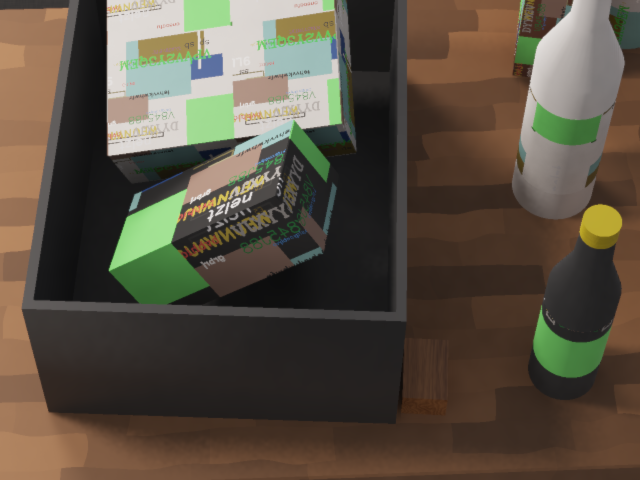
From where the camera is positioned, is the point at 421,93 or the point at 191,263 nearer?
the point at 191,263

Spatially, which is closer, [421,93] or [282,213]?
[282,213]

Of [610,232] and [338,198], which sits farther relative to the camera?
[338,198]

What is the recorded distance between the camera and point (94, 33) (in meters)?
1.557

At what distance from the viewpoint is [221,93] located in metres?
1.392

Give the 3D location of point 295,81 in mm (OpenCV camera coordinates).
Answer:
(-21, -133, 1381)

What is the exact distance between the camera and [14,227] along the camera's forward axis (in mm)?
1526

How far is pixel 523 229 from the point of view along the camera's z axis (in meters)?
1.531

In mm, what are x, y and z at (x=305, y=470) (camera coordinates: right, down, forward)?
(-12, 195, 1389)

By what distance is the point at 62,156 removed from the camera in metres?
1.397

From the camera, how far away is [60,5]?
8.540 feet

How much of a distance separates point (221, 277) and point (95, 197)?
253 mm

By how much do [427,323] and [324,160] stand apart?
201 millimetres

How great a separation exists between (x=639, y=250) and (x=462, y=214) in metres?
0.167

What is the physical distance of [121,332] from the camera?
130.2 cm

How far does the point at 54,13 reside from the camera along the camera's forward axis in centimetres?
167.5

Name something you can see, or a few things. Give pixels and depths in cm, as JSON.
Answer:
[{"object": "box", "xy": [228, 221], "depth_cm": 129.6}]

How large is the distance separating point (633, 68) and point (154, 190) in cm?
53.0
